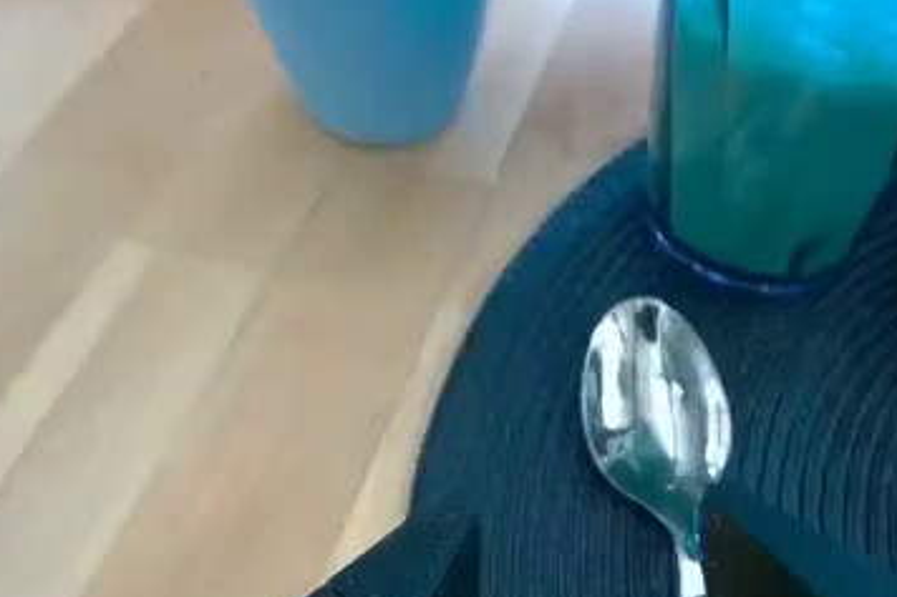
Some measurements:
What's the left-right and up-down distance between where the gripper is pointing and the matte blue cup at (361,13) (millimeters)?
49 mm left, 70 mm up
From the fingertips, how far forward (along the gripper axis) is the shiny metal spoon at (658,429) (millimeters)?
76 mm
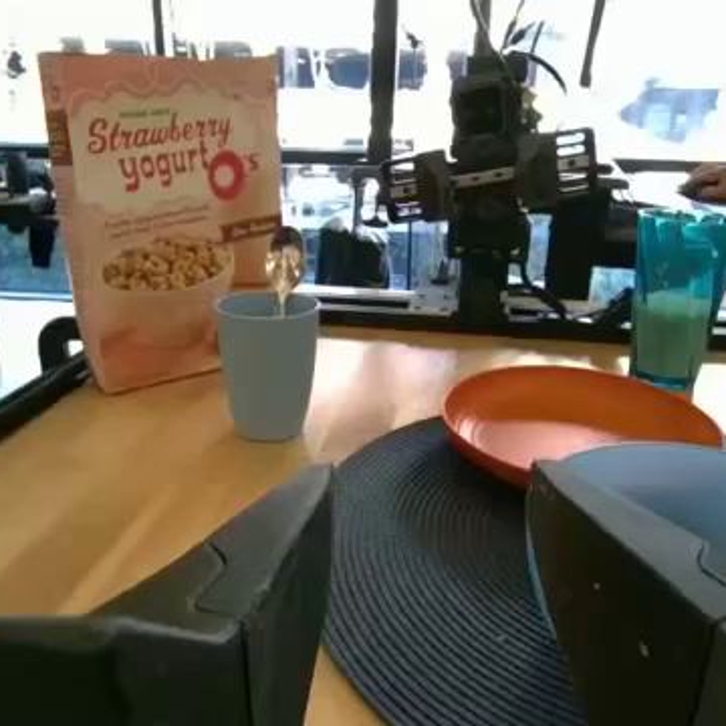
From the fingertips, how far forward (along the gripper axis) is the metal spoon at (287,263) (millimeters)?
408 mm
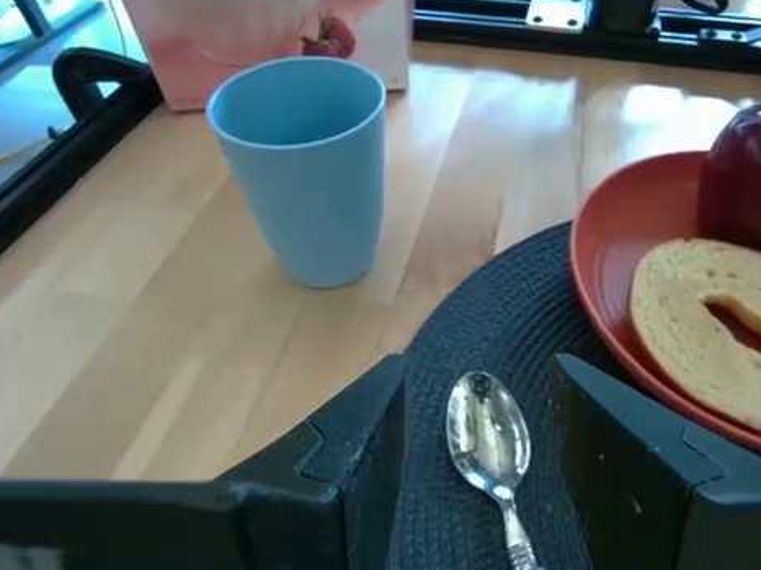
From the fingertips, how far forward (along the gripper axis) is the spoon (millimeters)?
81 mm
